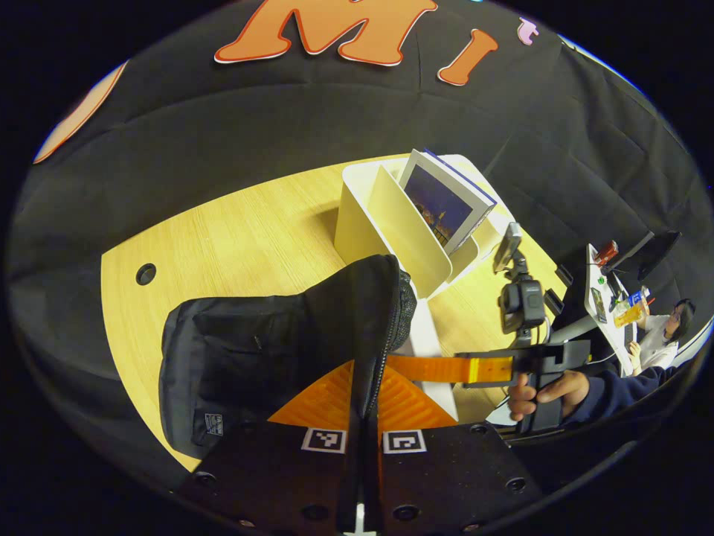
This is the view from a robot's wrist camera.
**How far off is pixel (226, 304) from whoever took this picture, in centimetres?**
31.8

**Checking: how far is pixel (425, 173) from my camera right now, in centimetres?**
33.1

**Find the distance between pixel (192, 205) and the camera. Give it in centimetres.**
44.5

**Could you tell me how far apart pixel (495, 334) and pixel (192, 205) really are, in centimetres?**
75.3

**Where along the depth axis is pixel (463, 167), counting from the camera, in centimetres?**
46.3

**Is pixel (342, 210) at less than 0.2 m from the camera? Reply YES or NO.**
NO

